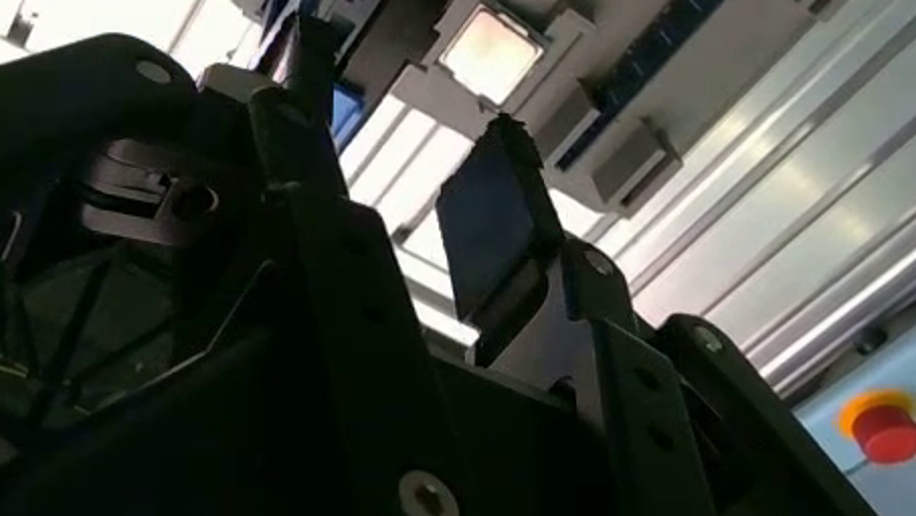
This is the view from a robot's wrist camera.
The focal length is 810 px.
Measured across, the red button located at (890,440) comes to 3.0cm.
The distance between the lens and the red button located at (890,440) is 39.1cm.
